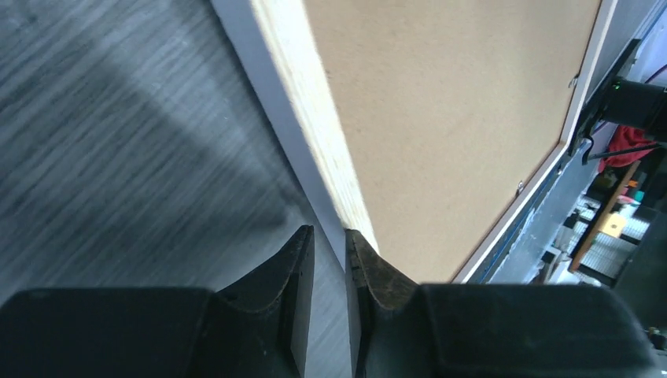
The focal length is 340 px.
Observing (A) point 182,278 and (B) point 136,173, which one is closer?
(B) point 136,173

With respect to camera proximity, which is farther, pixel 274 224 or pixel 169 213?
pixel 274 224

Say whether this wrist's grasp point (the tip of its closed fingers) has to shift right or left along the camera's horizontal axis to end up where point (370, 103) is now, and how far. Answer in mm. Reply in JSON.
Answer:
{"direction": "right", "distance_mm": 19}

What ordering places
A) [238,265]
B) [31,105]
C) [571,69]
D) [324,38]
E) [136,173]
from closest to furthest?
[31,105], [136,173], [324,38], [238,265], [571,69]

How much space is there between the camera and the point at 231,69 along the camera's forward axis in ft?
0.334

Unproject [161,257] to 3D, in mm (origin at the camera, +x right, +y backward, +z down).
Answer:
(-57, -112, 22)

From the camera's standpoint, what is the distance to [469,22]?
0.177m

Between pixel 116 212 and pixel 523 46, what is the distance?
268 millimetres

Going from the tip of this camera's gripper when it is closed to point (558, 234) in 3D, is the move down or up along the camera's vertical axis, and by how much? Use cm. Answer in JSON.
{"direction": "down", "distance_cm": 9.4}

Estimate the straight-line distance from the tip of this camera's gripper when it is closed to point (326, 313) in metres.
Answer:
0.082

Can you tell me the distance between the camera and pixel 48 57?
0.072 m

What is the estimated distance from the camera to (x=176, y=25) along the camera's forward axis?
8.7 cm

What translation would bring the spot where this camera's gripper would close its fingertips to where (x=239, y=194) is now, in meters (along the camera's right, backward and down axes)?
(-0.032, 0.025, -0.016)

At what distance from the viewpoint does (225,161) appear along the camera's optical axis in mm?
114

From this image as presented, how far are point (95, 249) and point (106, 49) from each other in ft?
0.180

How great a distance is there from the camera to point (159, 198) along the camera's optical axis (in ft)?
0.339

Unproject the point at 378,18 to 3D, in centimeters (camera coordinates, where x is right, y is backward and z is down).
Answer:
(1.8, -13.1, -6.7)

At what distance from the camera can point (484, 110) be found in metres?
0.237

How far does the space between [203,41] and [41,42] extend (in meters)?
0.035

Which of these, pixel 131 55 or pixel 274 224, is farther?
pixel 274 224

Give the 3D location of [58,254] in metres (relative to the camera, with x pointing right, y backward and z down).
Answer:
(-0.074, -0.090, 0.017)

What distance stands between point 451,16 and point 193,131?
0.133m

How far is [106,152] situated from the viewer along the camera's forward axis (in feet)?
0.289

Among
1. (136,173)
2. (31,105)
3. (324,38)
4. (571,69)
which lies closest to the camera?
(31,105)

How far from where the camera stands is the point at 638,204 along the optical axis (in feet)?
9.091

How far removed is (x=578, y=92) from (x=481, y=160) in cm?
21.7

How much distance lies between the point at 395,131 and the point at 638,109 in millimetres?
519
